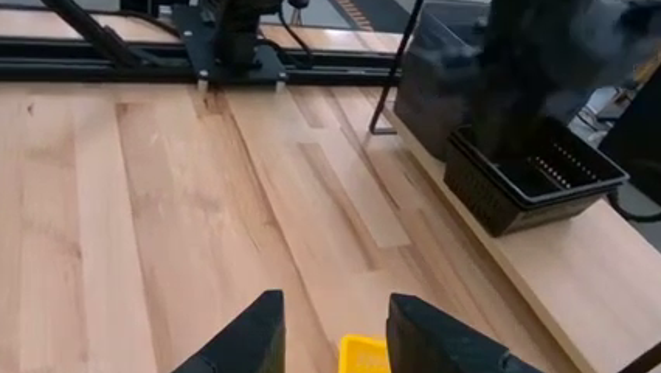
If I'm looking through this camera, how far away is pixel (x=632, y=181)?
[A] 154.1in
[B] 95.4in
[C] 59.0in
B
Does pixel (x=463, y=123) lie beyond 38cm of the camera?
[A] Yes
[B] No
A
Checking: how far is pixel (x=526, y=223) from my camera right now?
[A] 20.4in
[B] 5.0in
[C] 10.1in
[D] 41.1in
A
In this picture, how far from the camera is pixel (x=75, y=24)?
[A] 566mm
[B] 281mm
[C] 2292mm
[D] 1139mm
A
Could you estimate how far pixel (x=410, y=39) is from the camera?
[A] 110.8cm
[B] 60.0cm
B
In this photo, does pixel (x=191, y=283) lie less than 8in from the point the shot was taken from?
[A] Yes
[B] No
B
